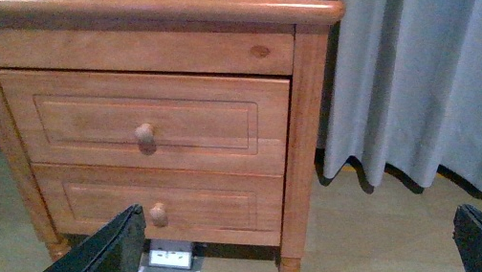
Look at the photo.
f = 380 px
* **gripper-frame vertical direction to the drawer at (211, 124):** Down
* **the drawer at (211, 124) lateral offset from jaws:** Left 82 mm
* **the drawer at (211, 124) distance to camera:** 514 mm
